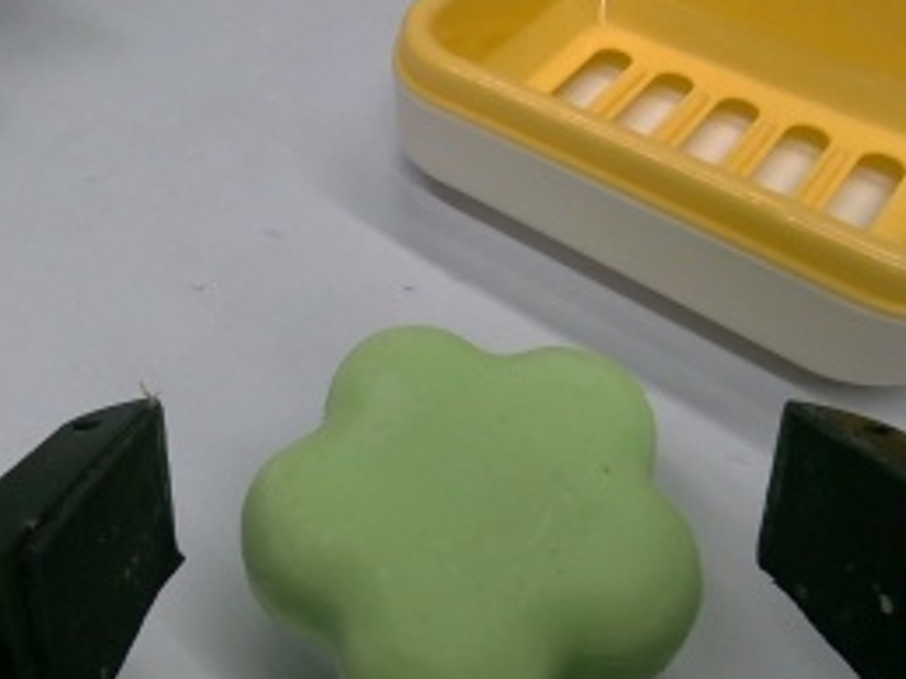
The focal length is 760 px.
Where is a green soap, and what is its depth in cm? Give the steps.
Position in the image: (470, 544)
Endpoints: (285, 622), (651, 439)
Size in the image = √((651 - 285)² + (622 - 439)²) = 409 px
Actual size ≈ 5.8 cm
Depth = focal length · actual size / size in the image = 760 · 5.8 / 409 = 10.8 cm
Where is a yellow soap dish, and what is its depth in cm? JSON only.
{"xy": [813, 155], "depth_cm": 17.7}
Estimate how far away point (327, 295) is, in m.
0.169
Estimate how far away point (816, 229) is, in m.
0.125
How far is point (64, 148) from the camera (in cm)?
20.0
